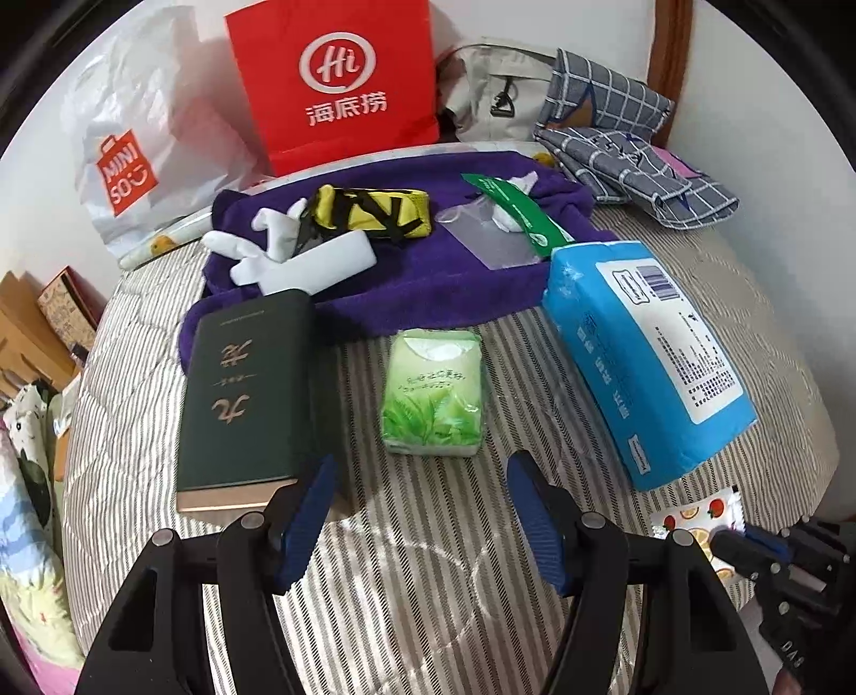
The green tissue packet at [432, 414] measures 5 centimetres across.
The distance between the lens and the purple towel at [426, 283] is 20 centimetres.
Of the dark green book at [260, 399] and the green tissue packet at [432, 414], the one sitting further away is the green tissue packet.
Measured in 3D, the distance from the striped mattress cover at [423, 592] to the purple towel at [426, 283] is 18 centimetres.
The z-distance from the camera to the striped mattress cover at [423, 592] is 15 centimetres.
